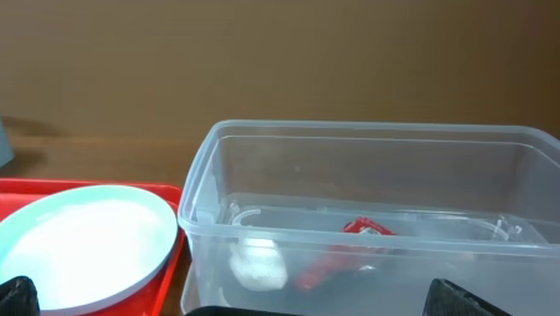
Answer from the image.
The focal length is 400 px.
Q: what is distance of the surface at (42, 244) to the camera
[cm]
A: 37.3 centimeters.
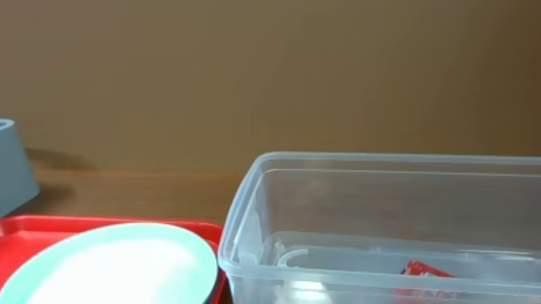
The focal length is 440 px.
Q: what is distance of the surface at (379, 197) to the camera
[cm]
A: 41.4 centimeters.
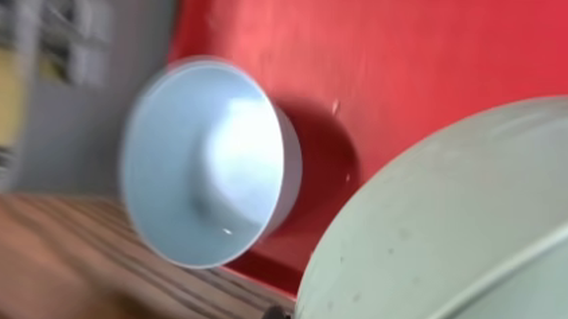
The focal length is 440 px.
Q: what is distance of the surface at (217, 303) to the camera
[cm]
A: 29.6 centimeters.
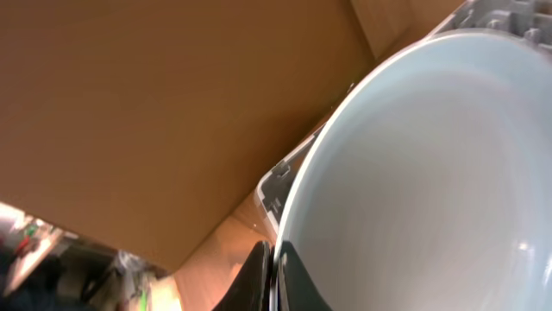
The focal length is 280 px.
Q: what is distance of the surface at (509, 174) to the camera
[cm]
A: 14.2 centimeters.
